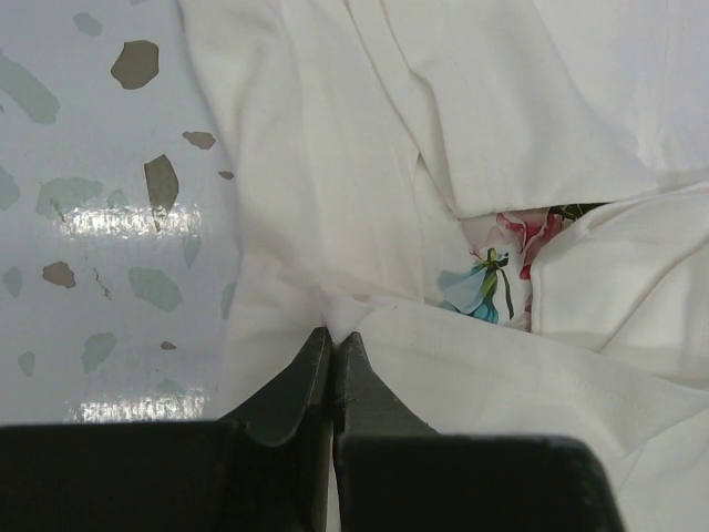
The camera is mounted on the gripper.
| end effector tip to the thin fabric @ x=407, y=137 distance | 0.080 metres. |
